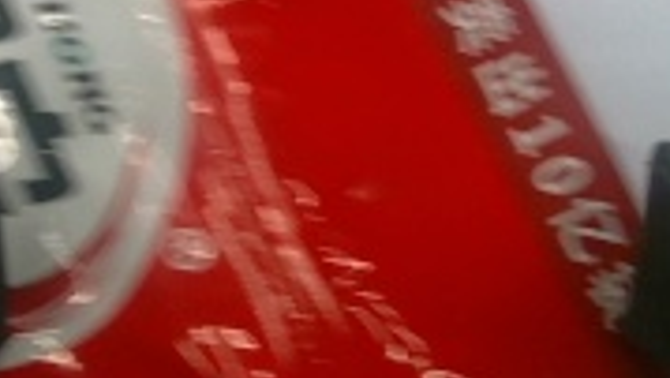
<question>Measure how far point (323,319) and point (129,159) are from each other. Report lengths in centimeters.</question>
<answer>3.4cm</answer>
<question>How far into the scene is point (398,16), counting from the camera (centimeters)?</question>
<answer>12.0cm</answer>
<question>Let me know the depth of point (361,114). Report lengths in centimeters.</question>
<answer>11.7cm</answer>
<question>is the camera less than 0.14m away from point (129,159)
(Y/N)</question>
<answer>Y</answer>
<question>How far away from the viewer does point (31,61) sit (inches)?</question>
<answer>4.3in</answer>
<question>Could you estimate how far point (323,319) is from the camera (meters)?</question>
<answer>0.110m</answer>
